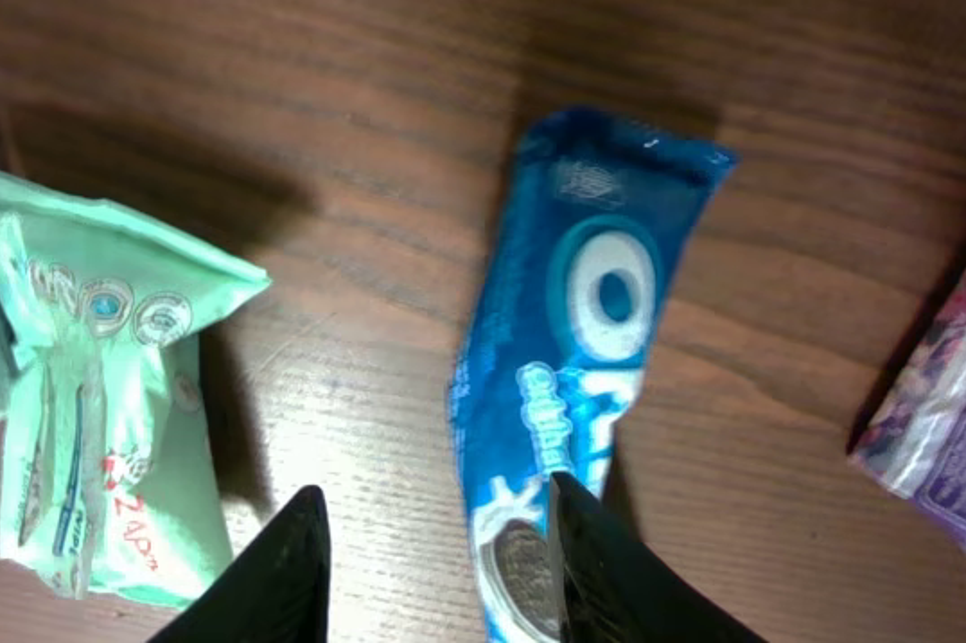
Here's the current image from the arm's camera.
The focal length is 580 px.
left/right + up/down from the gripper's centerline to the packet seen at (616, 182)
Roughly is fine.
=> 5 cm right and 4 cm up
In the approach direction, what's the distance between the fingertips and the packet seen at (616, 182)? Roughly is fine.
=> 7 cm
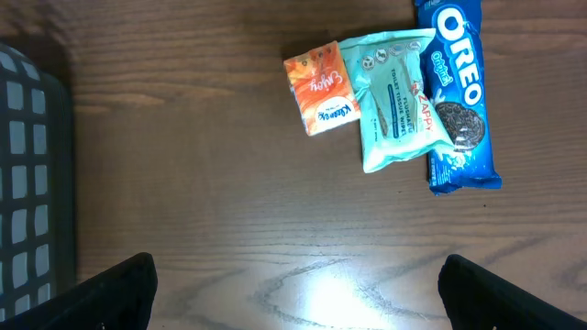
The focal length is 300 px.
left/right + up/down from the gripper's centerline to the orange packet
Roughly is fine.
=> 2 cm right and 2 cm up
In the approach direction, what's the distance between the fingertips and the teal pack seen at (402, 128)? Roughly is fine.
=> 18 cm
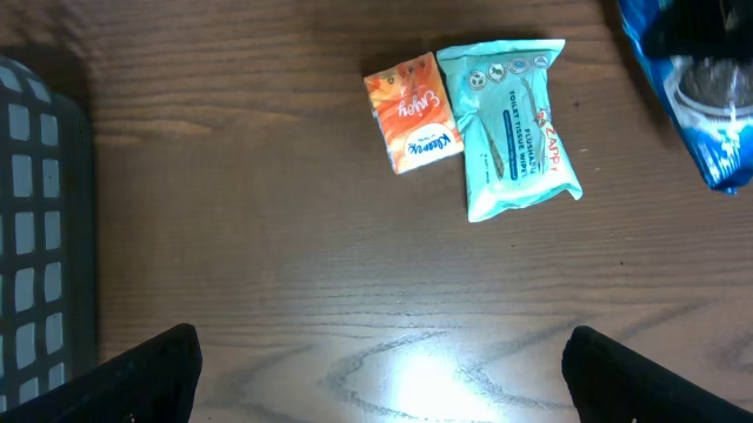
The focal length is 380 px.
left/right + up/down from the gripper's centerline to the orange packet
Roughly is fine.
=> 2 cm right and 3 cm up
In the approach direction, what's the distance between the fingertips and the teal pack seen at (519, 169)? Roughly is fine.
=> 17 cm
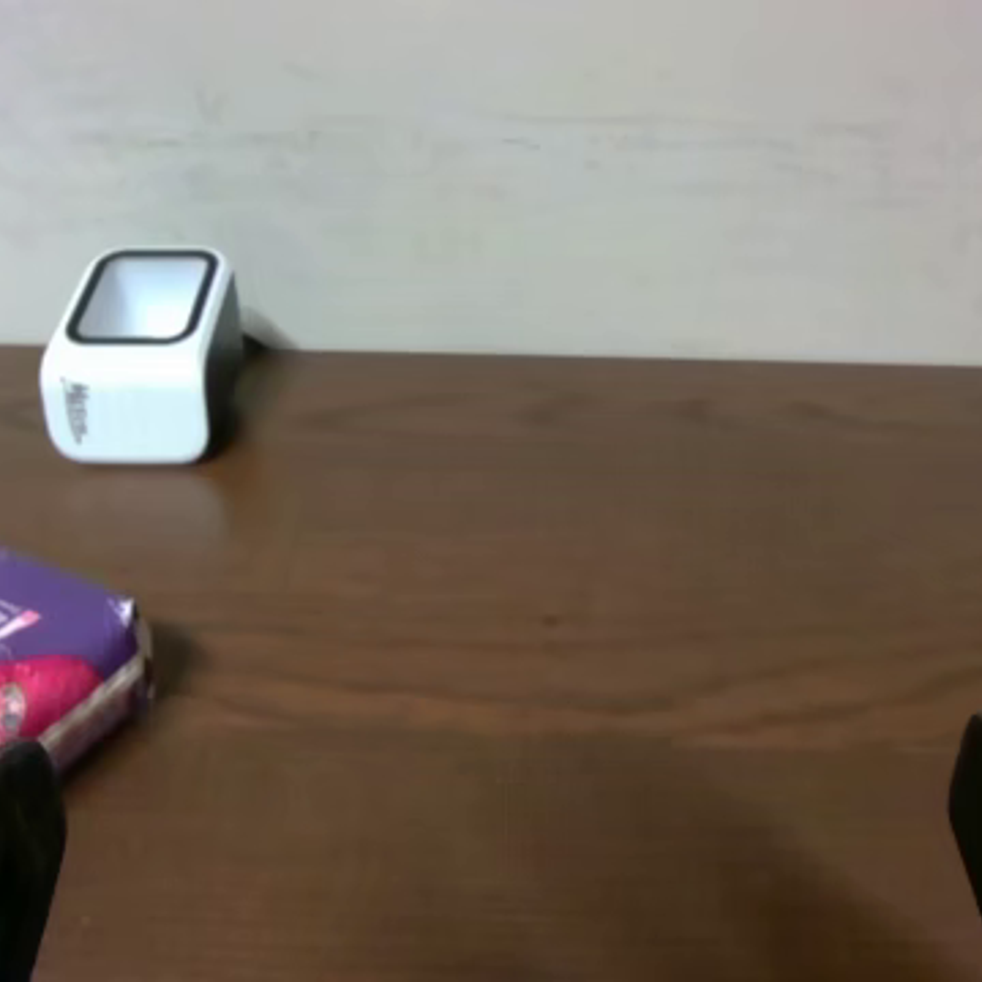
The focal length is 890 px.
In the approach direction, what's the distance between the fingertips and the small white box-shaped barcode scanner? Roughly is fine.
=> 37 cm
